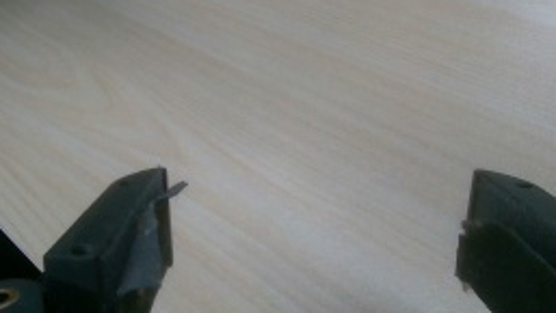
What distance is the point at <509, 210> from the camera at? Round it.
3 inches.
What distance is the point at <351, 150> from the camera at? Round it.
7 inches.
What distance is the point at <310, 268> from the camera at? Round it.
6 inches.
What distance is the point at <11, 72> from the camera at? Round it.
9 inches.
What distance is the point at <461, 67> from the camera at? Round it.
7 inches.
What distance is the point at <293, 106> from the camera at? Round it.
7 inches.
